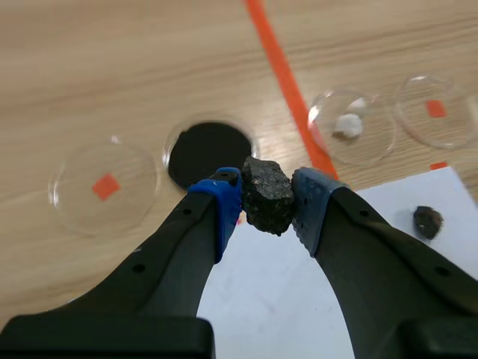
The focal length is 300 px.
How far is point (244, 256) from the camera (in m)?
0.24
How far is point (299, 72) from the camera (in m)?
0.33
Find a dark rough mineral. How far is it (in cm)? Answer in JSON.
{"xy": [267, 194], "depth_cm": 14.1}
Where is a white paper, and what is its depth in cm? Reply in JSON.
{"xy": [299, 298], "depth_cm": 23.4}
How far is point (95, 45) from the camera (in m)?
0.33
